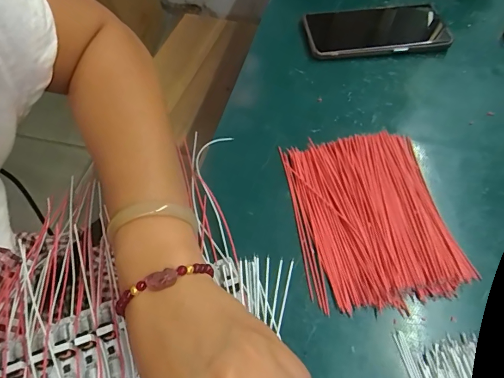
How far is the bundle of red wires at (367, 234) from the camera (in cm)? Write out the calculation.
Edges: (368, 134), (406, 311)
True span across the view ≈ 15.3 cm
Apparent span = √((406 - 368)² + (311 - 134)²) = 181 px
Focal length ≈ 360 px
Depth = focal length × true span / apparent span = 360 × 15.3 / 181 = 30.4 cm
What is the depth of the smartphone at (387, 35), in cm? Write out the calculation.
Edges: (306, 37), (447, 26)
True span across the view ≈ 17.0 cm
Apparent span = √((447 - 306)² + (37 - 26)²) = 141 px
Depth = focal length × true span / apparent span = 360 × 17.0 / 141 = 43.4 cm
